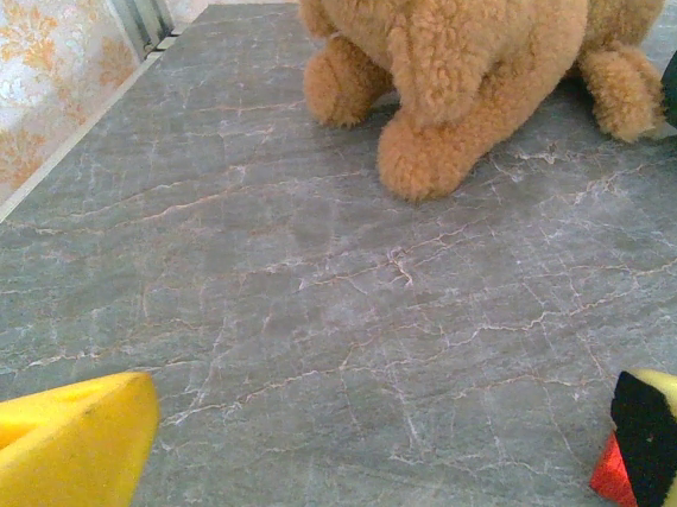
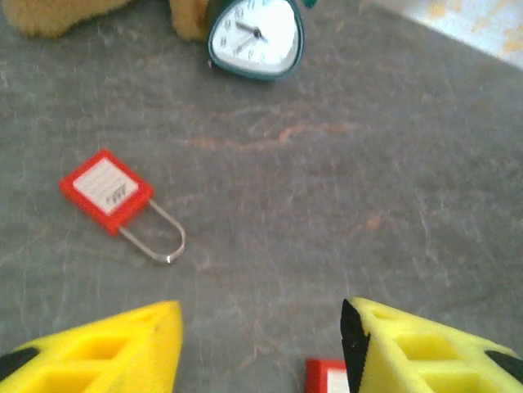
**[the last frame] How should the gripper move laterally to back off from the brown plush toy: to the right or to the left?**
right

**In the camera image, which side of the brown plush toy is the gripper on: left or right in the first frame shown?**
left

